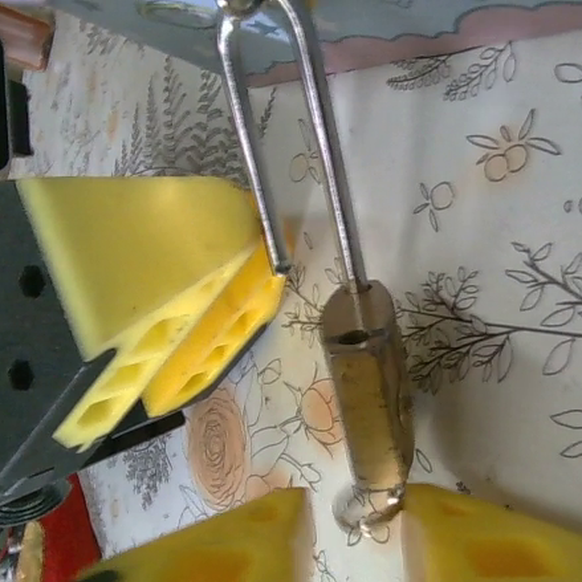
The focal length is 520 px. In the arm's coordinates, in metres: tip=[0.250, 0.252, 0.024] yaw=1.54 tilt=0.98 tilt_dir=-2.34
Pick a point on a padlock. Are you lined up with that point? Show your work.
Padlock: pixel (370, 394)
Going straight down, the gripper lands at: (363, 510)
Error right in the picture ≈ 0.010 m
Error up in the picture ≈ 0.021 m
Picture right, in the arm's axes = (cos(yaw), sin(yaw)) = (cos(1.54), sin(1.54)) = (0.031, 1.000)
Picture up, in the arm's axes = (-sin(yaw), cos(yaw)) = (-1.000, 0.031)
Move = error right × picture right + error up × picture up = 0.010 × (0.031, 1.000) + 0.021 × (-1.000, 0.031) = (-0.021, 0.011) m
Goal = tip + move = (0.250, 0.252) + (-0.021, 0.011) = (0.229, 0.263) m
Distance to move = √((-0.021)² + 0.011²) = 0.024 m
Lined up (within 0.02 m)? 0.024 ≥ 0.02, so no
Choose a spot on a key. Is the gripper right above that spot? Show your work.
Key: pixel (366, 511)
Going straight down, the gripper lands at: (363, 510)
Error right in the picture ≈ -0.014 m
Error up in the picture ≈ -0.004 m
Picture right, in the arm's axes = (cos(yaw), sin(yaw)) = (cos(1.54), sin(1.54)) = (0.031, 1.000)
Picture up, in the arm's axes = (-sin(yaw), cos(yaw)) = (-1.000, 0.031)
Move = error right × picture right + error up × picture up = -0.014 × (0.031, 1.000) + (-0.004) × (-1.000, 0.031) = (0.004, -0.014) m
Goal = tip + move = (0.250, 0.252) + (0.004, -0.014) = (0.254, 0.238) m
Distance to move = √(0.004² + (-0.014)²) = 0.015 m
Lined up (within 0.02 m)? 0.015 < 0.02, so yes
